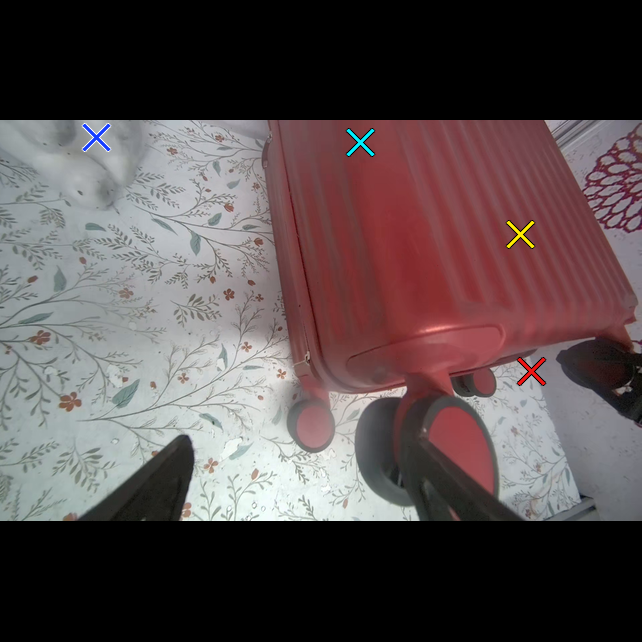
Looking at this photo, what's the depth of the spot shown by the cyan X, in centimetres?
14.4 centimetres
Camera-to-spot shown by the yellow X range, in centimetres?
16.5 centimetres
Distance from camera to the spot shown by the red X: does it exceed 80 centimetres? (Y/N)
N
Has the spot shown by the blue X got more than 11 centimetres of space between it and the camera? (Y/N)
Y
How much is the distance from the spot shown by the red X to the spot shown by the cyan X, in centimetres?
65.0 centimetres
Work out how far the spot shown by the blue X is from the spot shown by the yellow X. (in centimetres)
43.8 centimetres
